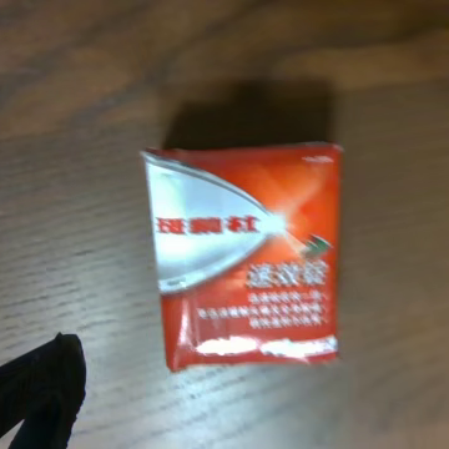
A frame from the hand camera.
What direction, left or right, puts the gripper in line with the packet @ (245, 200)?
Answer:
Looks like left.
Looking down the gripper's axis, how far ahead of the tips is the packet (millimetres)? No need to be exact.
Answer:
Around 62 mm to go.
